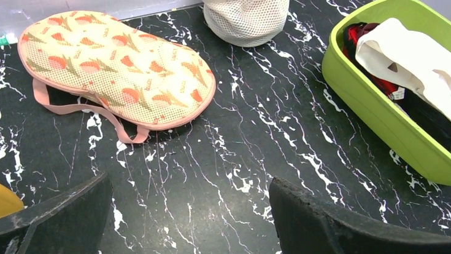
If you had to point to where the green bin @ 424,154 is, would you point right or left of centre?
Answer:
right
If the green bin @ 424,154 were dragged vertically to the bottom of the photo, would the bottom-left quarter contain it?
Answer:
no
